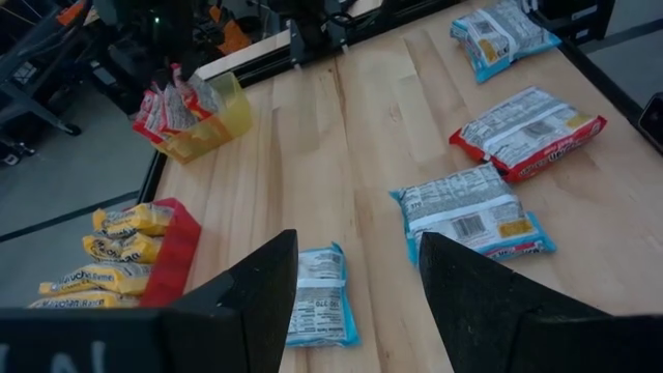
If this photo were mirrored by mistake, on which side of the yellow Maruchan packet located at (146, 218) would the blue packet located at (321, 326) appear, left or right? Left
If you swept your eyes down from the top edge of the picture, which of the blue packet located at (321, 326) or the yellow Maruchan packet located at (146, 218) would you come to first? The yellow Maruchan packet
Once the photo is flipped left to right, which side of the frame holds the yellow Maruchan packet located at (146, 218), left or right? Right
